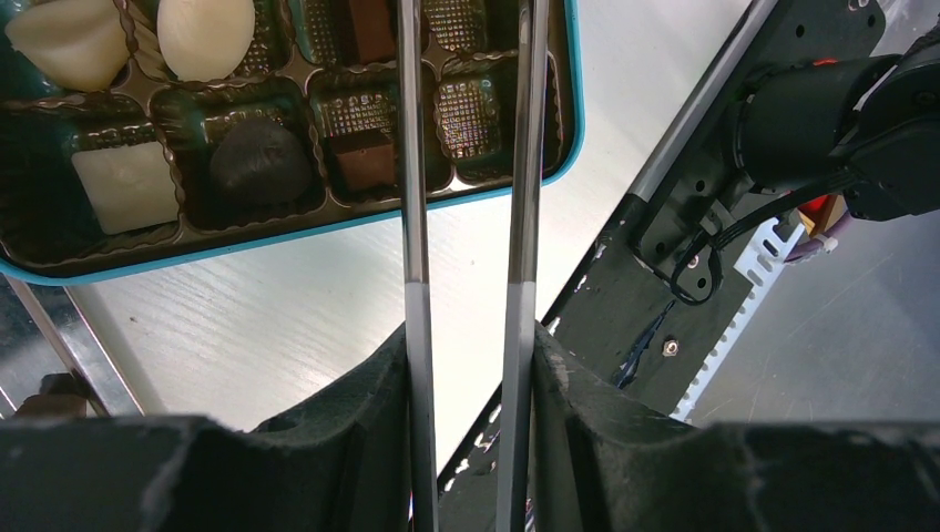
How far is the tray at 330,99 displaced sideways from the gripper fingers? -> left by 2.1in
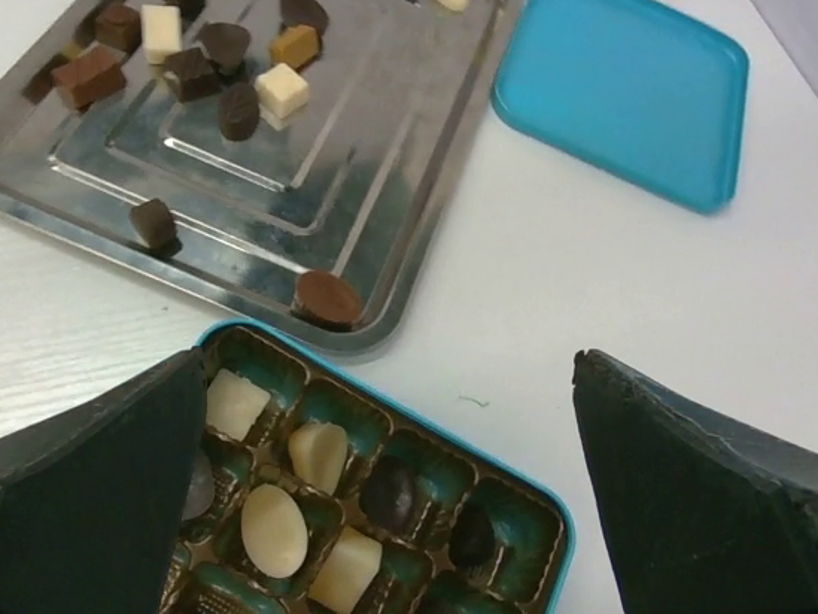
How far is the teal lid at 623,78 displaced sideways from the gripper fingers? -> right by 7.0in
